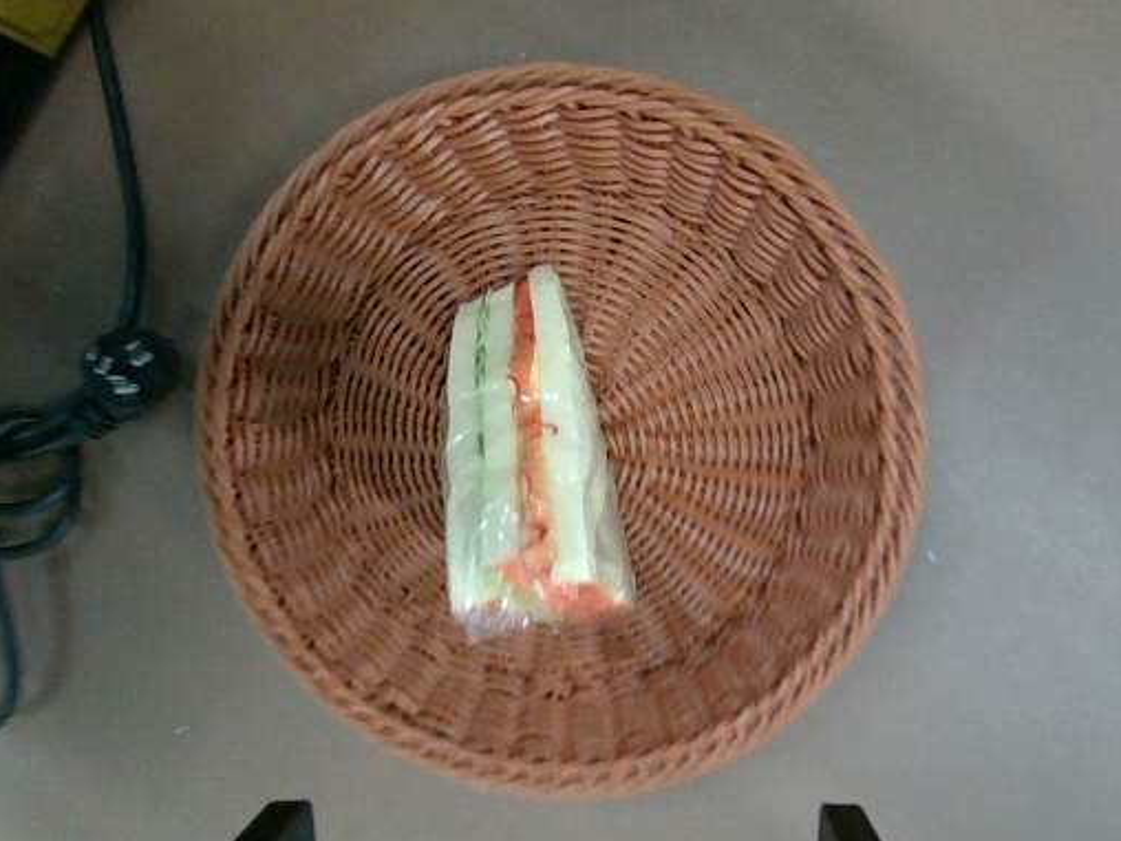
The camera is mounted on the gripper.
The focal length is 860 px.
How much is the distance from the reddish-brown wicker basket at x=808, y=555 to the sandwich at x=526, y=462, in metres? Just the number.
Answer: 0.140
Quick one: depth of the reddish-brown wicker basket, in metres? Just the number.
Answer: 0.370
Is the reddish-brown wicker basket's width under 0.45m? Return a boolean.
Answer: true
